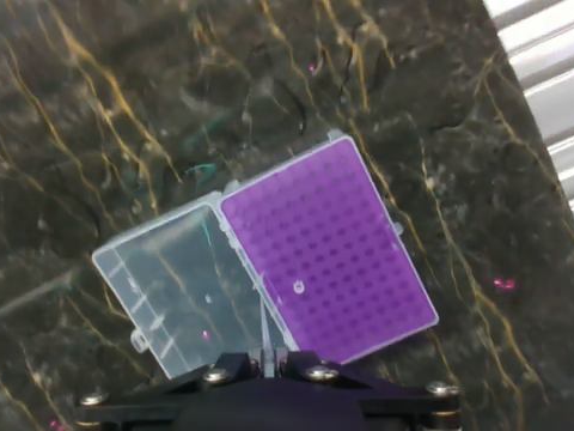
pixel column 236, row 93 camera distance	322 millimeters.
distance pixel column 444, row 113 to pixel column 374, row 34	63 millimeters.
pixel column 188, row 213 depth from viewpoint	338 millimeters.
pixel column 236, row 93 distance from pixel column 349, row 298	138 millimeters.
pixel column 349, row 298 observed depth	311 millimeters.
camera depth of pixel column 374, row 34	315 millimeters.
